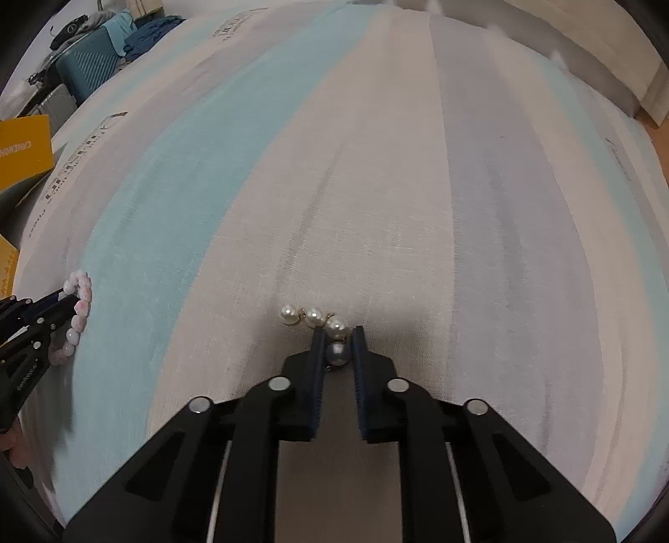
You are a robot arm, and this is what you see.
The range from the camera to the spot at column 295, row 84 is 9.3 inches.
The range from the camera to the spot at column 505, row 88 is 11.1 inches.
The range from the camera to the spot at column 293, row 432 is 2.5 inches.
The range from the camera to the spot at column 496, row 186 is 7.0 inches.
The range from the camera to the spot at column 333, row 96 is 8.8 inches.
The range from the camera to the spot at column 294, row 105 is 8.5 inches.
